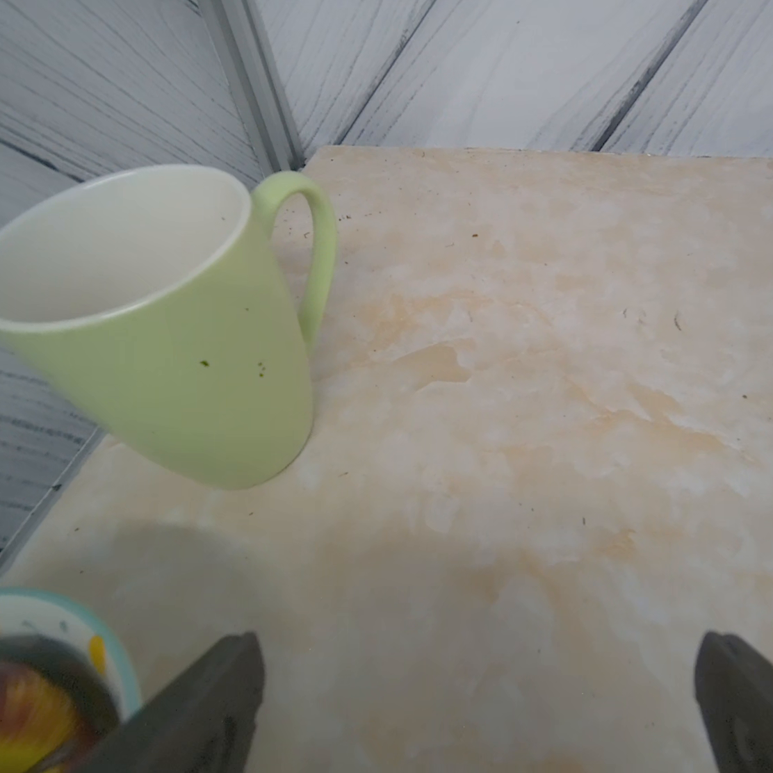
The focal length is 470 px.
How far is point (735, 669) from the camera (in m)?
0.078
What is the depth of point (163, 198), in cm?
15.9
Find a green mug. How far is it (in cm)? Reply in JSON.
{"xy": [177, 313], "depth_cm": 12.3}
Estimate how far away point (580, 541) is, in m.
0.173
